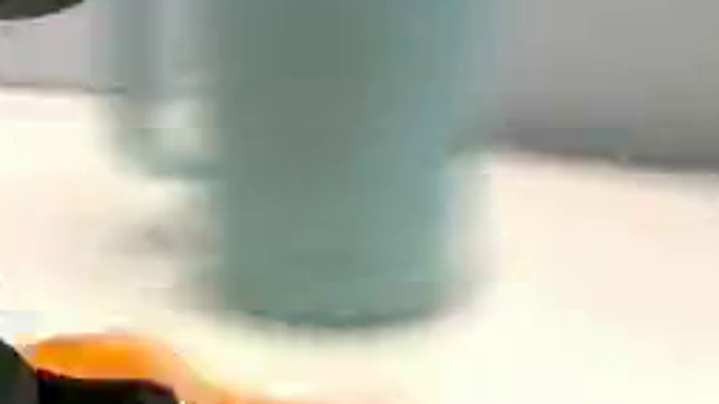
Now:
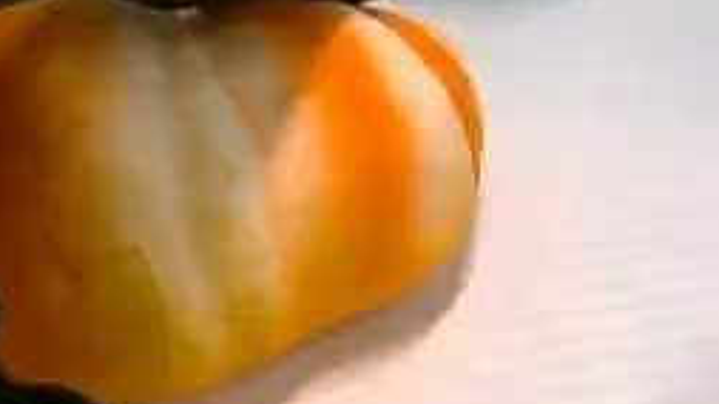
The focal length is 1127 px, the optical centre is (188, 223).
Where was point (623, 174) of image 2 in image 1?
out of view
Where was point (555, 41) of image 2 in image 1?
[455, 371]
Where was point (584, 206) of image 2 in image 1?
out of view
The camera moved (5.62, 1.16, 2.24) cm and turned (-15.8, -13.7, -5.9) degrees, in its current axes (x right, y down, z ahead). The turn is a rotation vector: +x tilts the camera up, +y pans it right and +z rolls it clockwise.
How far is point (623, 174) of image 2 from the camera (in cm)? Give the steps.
Match in image 1: out of view, so can't triangulate
Estimated depth ≈ 20.6 cm
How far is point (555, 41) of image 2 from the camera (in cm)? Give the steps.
Match in image 1: (455, 371)
Lens distortion: small
Without the rotation = (455, 371) rotated by (15.8, 13.7, 5.9) degrees = (761, 101)
Disparity in x = 761 - 555 = 206 px
Pixels from centre = 761 - 188 = 573 px
Depth = (focal length × move right - pixels from centre × move ahead) / disparity = (1127 × 5.62 - 573 × 2.24) / 206 = (6333.74 - 1283.52) / 206 = 5050.22 / 206 = 24.5 cm
